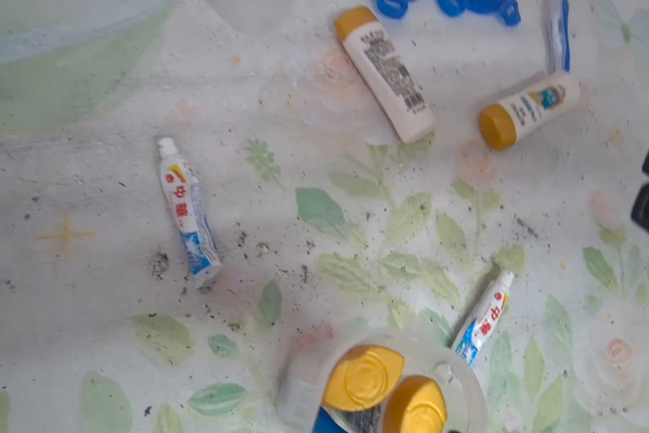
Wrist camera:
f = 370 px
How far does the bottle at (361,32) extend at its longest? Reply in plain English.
End to end, the bottle at (361,32) spans about 0.125 m.
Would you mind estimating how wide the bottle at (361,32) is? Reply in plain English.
The breadth of the bottle at (361,32) is about 0.035 m.
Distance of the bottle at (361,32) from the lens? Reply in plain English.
The bottle at (361,32) appears at a camera distance of 0.320 m.
